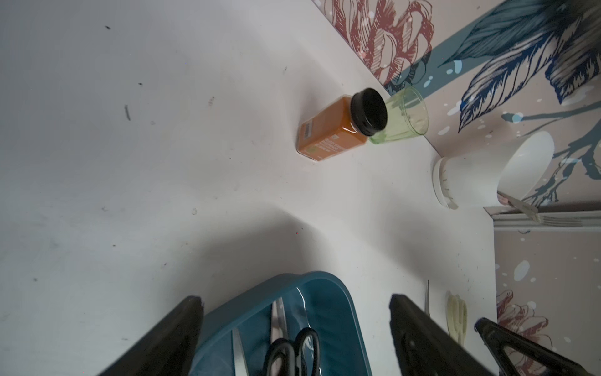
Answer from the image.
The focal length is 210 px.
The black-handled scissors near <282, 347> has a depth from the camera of 201 mm.
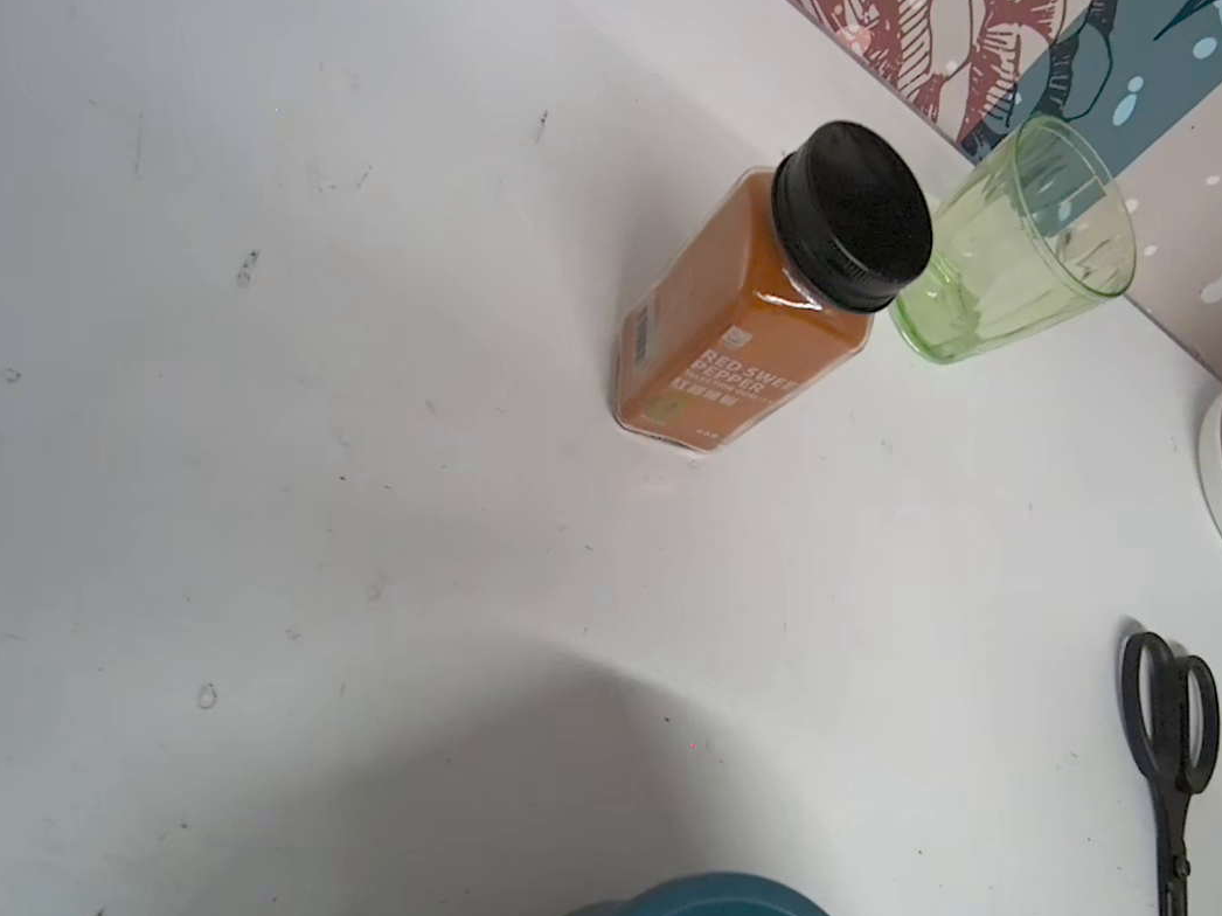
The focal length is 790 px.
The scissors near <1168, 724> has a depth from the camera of 381 mm.
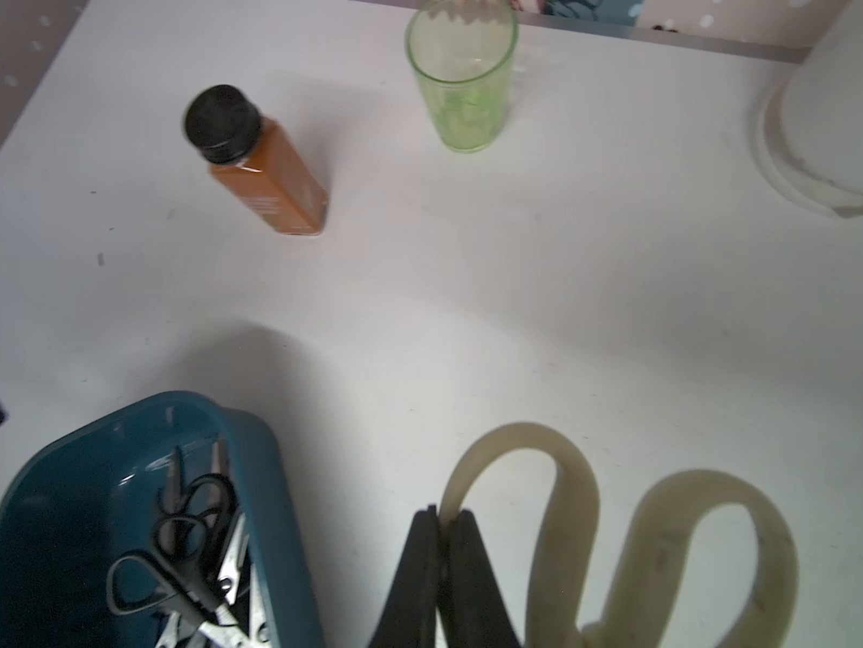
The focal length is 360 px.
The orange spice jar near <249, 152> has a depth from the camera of 223 mm.
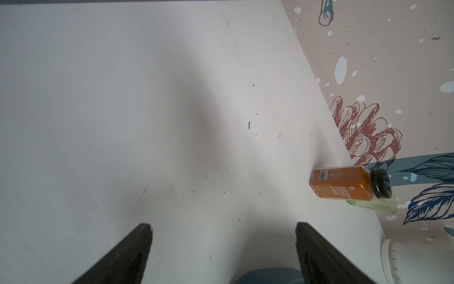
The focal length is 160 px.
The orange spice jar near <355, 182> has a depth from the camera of 256 mm.
